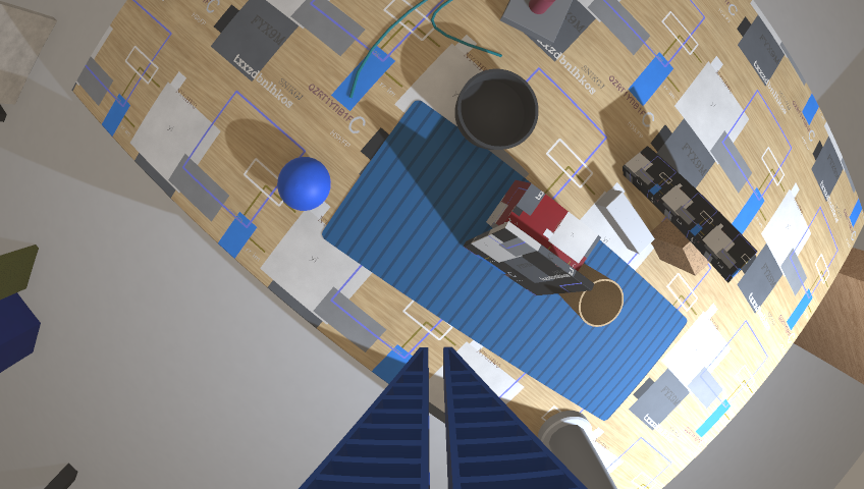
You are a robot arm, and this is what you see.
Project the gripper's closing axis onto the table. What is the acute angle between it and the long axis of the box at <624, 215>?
About 48°
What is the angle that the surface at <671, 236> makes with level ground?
About 90°
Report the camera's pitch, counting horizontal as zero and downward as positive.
About 78°
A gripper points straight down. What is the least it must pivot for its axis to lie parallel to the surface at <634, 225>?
About 90°
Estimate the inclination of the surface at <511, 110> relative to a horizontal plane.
About 0°
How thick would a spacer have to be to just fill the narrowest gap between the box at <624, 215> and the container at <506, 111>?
About 141 mm
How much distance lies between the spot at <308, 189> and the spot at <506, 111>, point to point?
About 266 mm
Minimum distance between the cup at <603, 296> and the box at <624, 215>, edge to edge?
About 62 mm
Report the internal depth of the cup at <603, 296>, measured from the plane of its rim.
About 92 mm
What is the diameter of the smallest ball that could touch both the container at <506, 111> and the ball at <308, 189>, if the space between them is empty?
About 168 mm
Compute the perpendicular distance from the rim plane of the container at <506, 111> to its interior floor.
About 48 mm
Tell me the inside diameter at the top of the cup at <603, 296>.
About 57 mm
